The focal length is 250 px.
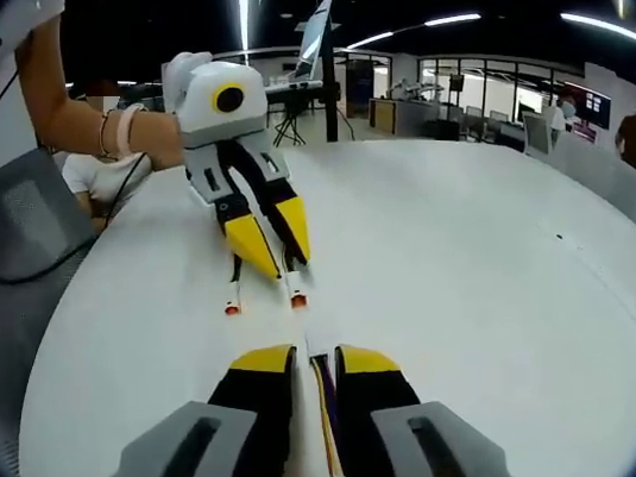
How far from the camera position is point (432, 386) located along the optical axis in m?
0.109

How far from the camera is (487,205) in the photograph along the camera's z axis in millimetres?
289

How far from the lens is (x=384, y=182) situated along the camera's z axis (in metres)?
0.350

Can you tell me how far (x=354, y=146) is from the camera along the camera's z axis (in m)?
0.546

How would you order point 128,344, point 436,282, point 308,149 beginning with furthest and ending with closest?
point 308,149
point 436,282
point 128,344

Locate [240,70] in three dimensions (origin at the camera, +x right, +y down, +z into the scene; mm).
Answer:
(-59, -130, 156)

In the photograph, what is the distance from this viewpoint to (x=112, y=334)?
130 mm

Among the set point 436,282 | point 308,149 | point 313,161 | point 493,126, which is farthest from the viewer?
point 493,126

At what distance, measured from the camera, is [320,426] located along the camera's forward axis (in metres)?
0.096

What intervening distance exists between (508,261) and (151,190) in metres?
0.531

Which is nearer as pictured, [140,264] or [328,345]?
[328,345]

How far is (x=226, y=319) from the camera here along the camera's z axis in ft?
0.504

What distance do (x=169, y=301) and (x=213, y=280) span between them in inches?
1.61

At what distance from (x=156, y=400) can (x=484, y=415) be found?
0.594ft

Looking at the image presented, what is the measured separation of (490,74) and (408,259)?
6388mm

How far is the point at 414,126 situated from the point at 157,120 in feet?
17.430

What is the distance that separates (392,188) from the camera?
0.330 metres

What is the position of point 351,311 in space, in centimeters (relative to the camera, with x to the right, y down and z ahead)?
(2.2, 4.8, 15.9)

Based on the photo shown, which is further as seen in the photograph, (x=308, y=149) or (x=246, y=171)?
(x=308, y=149)

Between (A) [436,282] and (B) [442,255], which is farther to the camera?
(B) [442,255]

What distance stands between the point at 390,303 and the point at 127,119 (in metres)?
0.300

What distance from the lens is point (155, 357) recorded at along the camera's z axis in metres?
0.122

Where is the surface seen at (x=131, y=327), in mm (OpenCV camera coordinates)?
(-138, 67, 139)
